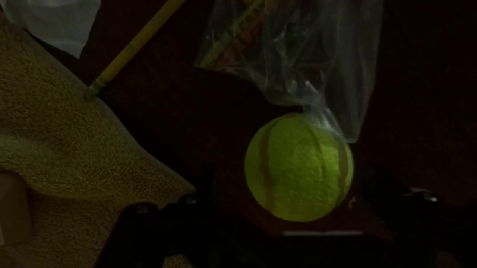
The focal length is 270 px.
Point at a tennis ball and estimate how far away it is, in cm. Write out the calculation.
Pixel: (299, 160)
Endpoints: (251, 141), (342, 199)
Span in pixels = √((342 - 251)² + (199 - 141)²) = 108 px
Physical span ≈ 5.9 cm
Depth = focal length · physical span / span in pixels = 270 · 5.9 / 108 = 14.8 cm
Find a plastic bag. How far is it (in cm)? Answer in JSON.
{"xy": [297, 45], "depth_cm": 12.5}
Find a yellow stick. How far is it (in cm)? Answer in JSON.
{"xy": [141, 36], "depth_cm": 16.8}
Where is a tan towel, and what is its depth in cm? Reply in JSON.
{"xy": [70, 149], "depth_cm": 18.3}
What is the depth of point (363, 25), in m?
0.118
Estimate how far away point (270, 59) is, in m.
0.133
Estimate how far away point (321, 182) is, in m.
0.138
